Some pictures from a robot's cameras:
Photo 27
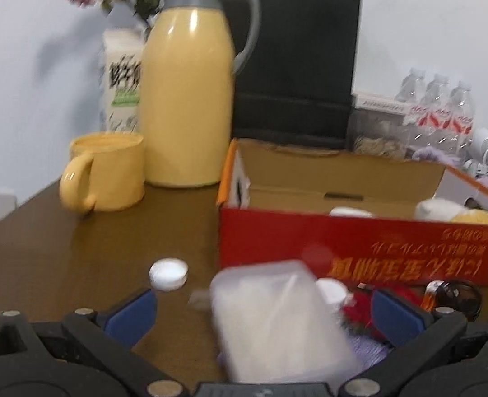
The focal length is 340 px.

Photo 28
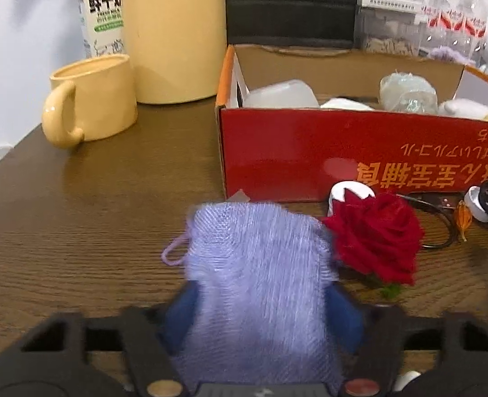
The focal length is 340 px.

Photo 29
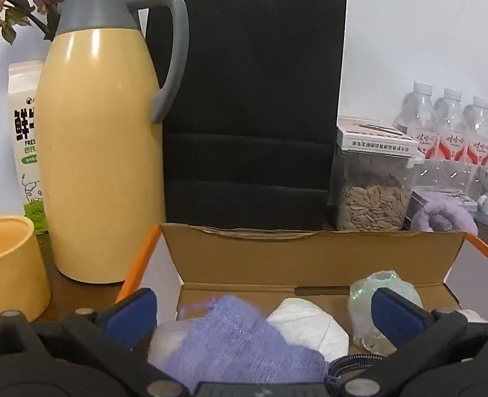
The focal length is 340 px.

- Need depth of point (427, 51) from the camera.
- 47.3 centimeters.
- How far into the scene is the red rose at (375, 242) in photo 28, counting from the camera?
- 16.4 centimeters.
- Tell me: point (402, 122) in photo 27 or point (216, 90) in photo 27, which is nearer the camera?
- Point (216, 90) in photo 27.
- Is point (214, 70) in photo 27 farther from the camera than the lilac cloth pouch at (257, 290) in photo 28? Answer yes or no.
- Yes.
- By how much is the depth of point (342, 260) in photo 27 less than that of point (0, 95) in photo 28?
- 41.7 centimeters.
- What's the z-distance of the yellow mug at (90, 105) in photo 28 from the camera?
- 31.9 centimeters.
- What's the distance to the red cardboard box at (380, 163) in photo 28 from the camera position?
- 21.3 centimeters.
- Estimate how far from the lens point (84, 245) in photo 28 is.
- 20.8 centimeters.
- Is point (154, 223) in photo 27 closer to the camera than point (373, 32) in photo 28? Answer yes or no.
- Yes.
